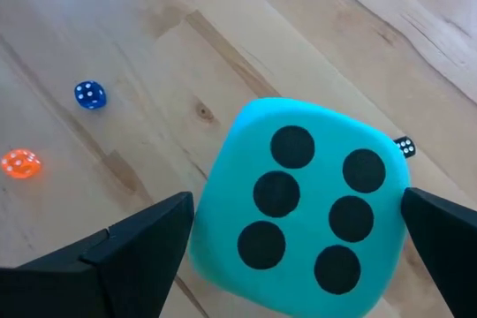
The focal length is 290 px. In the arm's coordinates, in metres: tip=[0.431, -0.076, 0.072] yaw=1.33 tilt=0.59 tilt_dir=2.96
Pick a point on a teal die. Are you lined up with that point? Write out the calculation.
Teal die: pixel (300, 220)
Where the gripper would land: (305, 206)
Error right in the image: about -0.002 m
Error up in the image: about -0.005 m
Image right, in the arm's axes = (cos(yaw), sin(yaw)) = (cos(1.33), sin(1.33)) = (0.238, 0.971)
Image up, in the arm's axes = (-sin(yaw), cos(yaw)) = (-0.971, 0.238)
Move = error right * image right + error up * image up = -0.002 * (0.238, 0.971) + (-0.005) * (-0.971, 0.238) = (0.004, -0.003) m
Goal = tip + move = (0.431, -0.076) + (0.004, -0.003) = (0.435, -0.079) m
Length of the move = sqrt(0.004^2 + (-0.003)^2) = 0.005 m
Lined up (within 0.02 m)? 0.005 < 0.02, so yes
